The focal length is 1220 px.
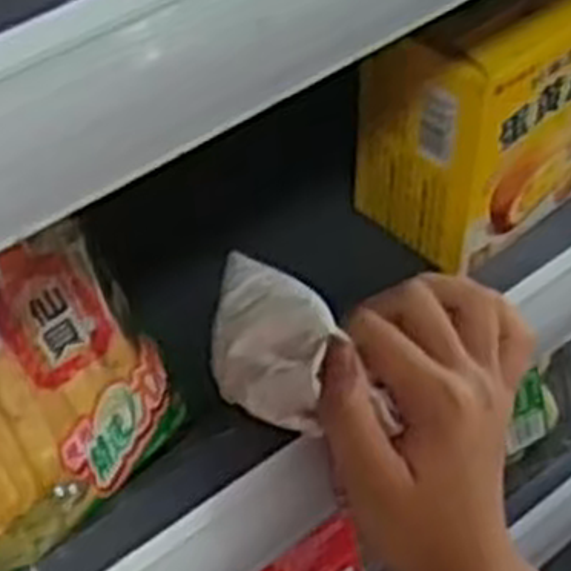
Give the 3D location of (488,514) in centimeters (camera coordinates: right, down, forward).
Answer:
(7.8, 8.7, 46.0)

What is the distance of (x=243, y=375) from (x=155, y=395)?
3.4cm

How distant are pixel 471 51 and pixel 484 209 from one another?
73 millimetres

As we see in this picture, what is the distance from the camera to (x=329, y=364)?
1.461ft

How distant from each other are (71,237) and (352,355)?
0.357 ft

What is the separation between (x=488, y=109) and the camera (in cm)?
47.0

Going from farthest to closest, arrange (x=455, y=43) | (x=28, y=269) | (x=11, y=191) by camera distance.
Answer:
1. (x=455, y=43)
2. (x=28, y=269)
3. (x=11, y=191)

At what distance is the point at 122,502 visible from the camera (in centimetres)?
44.0

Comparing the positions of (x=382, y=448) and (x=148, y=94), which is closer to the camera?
(x=148, y=94)

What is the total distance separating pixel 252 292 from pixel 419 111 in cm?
10.3

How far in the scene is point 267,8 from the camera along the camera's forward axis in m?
0.299

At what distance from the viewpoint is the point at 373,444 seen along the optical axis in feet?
1.441

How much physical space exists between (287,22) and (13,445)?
0.185 meters

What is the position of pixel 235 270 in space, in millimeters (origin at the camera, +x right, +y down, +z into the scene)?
(-19, -5, 468)

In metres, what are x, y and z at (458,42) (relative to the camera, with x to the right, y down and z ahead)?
(0.065, -0.091, 0.466)

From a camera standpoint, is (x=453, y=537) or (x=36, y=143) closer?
(x=36, y=143)

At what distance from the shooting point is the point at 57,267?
1.400ft

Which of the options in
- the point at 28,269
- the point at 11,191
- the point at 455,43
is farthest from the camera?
the point at 455,43

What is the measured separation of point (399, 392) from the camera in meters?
0.449

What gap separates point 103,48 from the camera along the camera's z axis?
10.88 inches

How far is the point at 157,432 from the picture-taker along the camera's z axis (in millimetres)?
448

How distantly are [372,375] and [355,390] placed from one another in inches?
0.55

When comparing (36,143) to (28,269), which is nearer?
(36,143)
